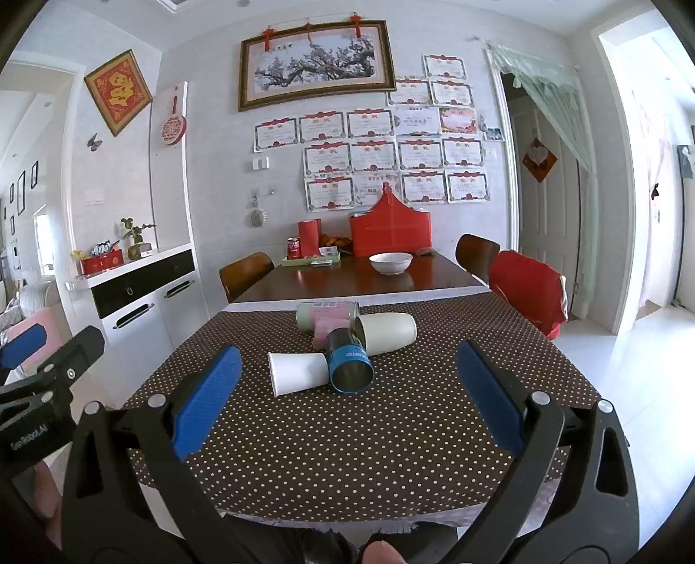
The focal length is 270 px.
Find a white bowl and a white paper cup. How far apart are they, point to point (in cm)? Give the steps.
White bowl: pixel (389, 263), depth ≈ 98.3 cm
White paper cup: pixel (293, 372), depth ≈ 38.3 cm
Difference across the image ≈ 29.4 cm
Depth difference = 98.3 − 38.3 = 60.0 cm
Straight-line distance = √(difference across the image² + depth difference²) = √(29.4² + 60.0²) = 66.8 cm
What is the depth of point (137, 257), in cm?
111.9
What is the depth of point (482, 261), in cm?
106.8
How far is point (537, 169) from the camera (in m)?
1.909
